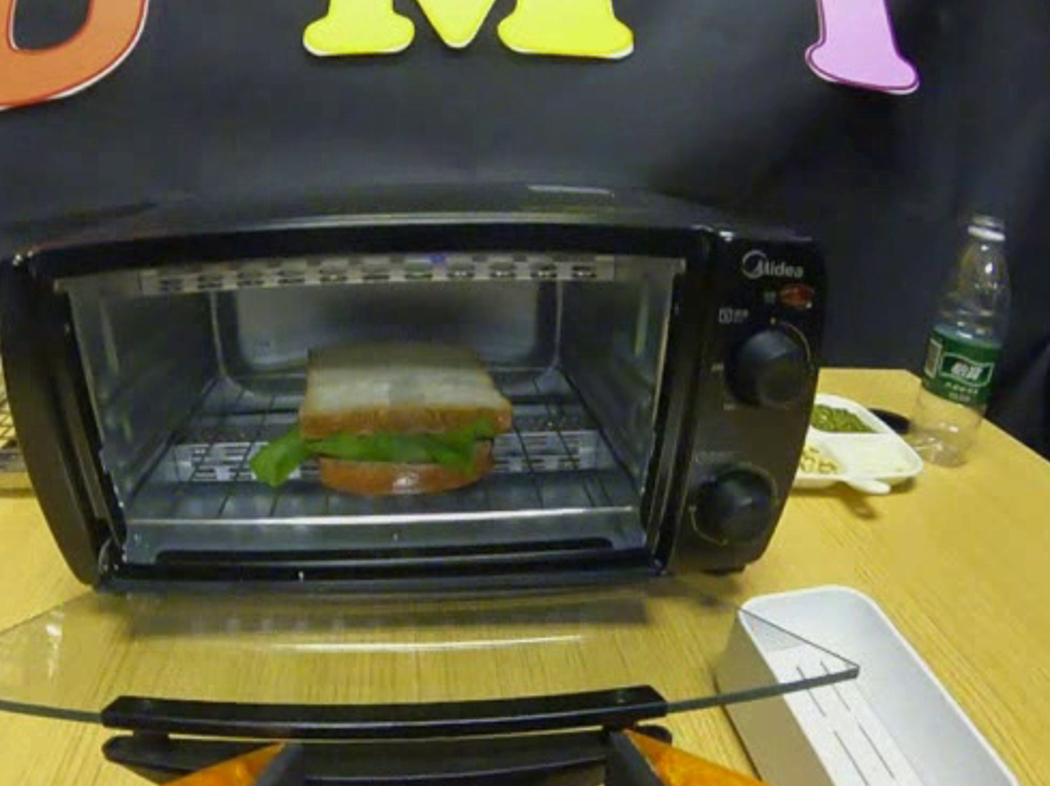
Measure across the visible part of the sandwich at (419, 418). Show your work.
True size ≈ 10.0 cm
Endpoints: (299, 418), (512, 418)
Apparent size = 512 - 299 = 213 px
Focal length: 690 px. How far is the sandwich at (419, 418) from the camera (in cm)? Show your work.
Distance from the camera = focal length * true size / apparent size = 690 * 10.0 / 213 = 32.4 cm
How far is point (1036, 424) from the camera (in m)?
0.77
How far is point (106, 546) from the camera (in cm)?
29.3
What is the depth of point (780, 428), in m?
0.27
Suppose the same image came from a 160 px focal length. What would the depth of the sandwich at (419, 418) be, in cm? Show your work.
Distance from the camera = focal length * true size / apparent size = 160 * 10.0 / 213 = 7.5 cm
